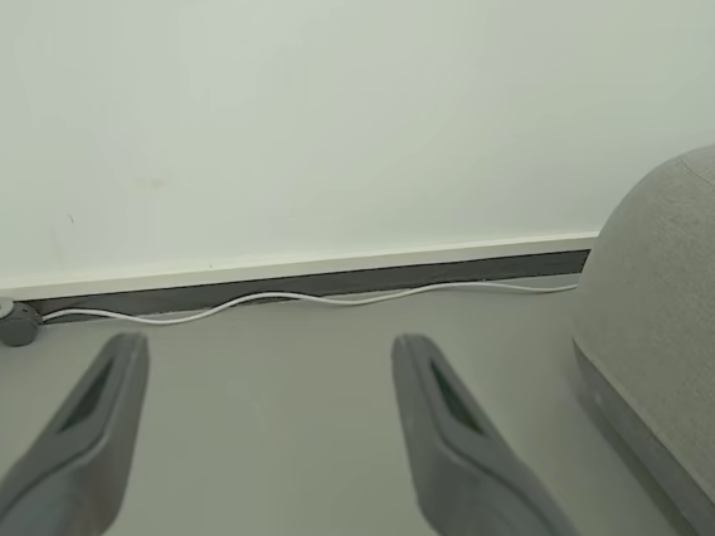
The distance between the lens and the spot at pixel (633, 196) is 65.1cm.
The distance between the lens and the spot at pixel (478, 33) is 75.8cm.
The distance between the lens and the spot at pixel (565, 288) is 96.7cm.
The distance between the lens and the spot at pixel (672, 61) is 84.6cm.
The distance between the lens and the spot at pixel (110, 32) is 63.7cm.
